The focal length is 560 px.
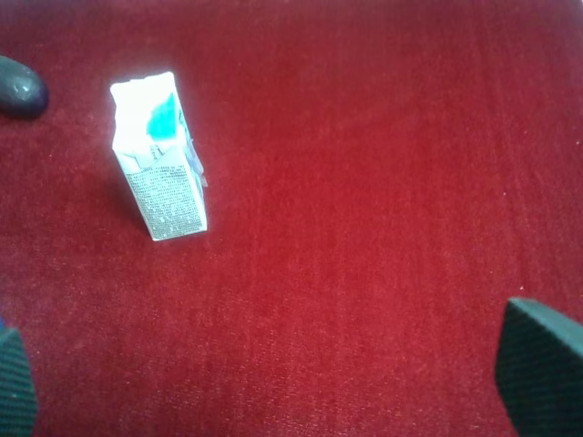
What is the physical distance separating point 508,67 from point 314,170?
8.47 inches

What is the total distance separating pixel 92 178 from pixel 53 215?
0.042 m

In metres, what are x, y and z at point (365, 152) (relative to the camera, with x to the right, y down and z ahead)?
(0.057, -0.064, 0.465)

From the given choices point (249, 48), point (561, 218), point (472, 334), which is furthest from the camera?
point (249, 48)

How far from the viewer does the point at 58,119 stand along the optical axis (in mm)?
489

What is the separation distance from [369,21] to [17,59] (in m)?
0.341

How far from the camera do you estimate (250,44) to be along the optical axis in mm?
542

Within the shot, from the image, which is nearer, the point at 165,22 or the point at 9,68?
the point at 9,68

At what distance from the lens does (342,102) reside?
0.497 m

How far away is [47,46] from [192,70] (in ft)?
0.483

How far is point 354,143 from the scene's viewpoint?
471 millimetres

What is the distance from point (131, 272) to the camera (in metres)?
0.406

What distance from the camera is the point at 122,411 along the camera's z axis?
0.353 metres

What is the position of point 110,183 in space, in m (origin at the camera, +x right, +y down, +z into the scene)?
(-0.150, -0.037, 0.451)

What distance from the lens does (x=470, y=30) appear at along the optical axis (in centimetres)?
54.8

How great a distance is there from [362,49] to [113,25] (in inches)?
9.76

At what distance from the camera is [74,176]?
0.455m

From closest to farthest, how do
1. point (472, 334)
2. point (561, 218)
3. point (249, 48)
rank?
point (472, 334) < point (561, 218) < point (249, 48)

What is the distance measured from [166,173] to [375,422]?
20.5 centimetres

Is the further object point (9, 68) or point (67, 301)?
point (9, 68)

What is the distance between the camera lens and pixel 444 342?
37.4 cm

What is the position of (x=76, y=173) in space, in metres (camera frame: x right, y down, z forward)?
(-0.179, -0.046, 0.457)

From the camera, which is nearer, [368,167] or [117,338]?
[117,338]
